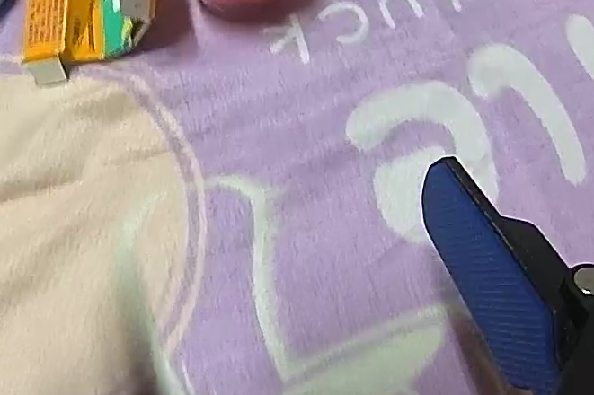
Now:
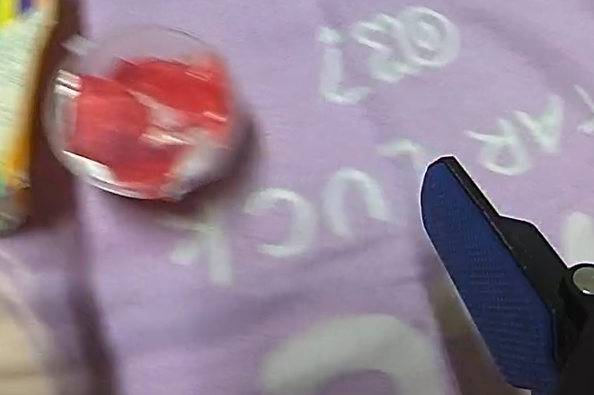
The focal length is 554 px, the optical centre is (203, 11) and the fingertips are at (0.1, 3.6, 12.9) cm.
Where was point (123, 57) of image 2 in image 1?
out of view
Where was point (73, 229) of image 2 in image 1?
[188, 40]
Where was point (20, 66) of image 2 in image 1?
out of view
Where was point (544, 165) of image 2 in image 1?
out of view
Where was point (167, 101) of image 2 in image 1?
out of view
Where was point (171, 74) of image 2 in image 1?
out of view
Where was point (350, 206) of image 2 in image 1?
[398, 9]
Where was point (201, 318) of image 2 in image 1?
[293, 90]
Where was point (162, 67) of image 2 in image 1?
out of view
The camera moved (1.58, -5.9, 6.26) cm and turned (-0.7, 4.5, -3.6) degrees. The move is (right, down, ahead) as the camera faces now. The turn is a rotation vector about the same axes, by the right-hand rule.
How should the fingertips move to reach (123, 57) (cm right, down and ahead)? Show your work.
Same point in image 1: out of view, so can't triangulate
Depth: about 16.6 cm
Right of the camera = (x - centre x) * depth / focal length = (123 - 203) * 16.6 / 554 = -2.4 cm
Down from the camera = (y - centre y) * depth / focal length = (57 - 11) * 16.6 / 554 = 1.4 cm
From the fingertips = (right, down, depth) - fingertips = (-2.4, 1.4, 16.6) - (0.1, 3.6, 12.9) = (-2.5, -2.2, 3.7) cm
Between the fingers? no
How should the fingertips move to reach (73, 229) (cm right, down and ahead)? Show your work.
Same point in image 1: (188, 40)
Lens distortion: too large to triangulate
Depth: about 15.8 cm
Right of the camera: about -4.0 cm
Down from the camera: about 6.7 cm
From the fingertips = (right, down, depth) - fingertips = (-4.0, 6.7, 15.8) - (0.1, 3.6, 12.9) = (-4.1, 3.1, 2.9) cm
Between the fingers? no
